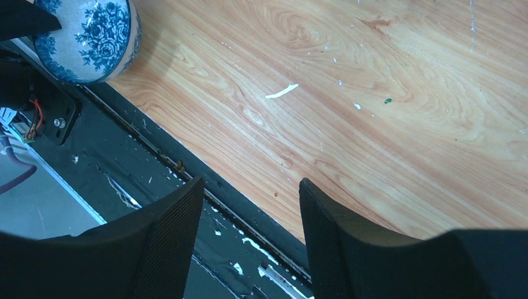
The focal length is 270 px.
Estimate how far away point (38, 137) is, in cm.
37.4
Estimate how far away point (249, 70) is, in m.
0.270
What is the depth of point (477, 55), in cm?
20.8
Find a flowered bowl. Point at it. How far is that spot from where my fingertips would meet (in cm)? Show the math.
Where the fingertips would meet: at (250, 183), depth ≈ 14.9 cm
Flowered bowl: at (86, 52), depth ≈ 28.3 cm
Ahead = object depth - fingertip depth = 28.3 - 14.9 = 13.4 cm
Right of the fingertips ≈ -18.0 cm
Down from the fingertips ≈ -12.1 cm
Straight-line distance = √(ahead² + right² + down²) = √(13.4² + (-18.0)² + (-12.1)²) = 25.5 cm
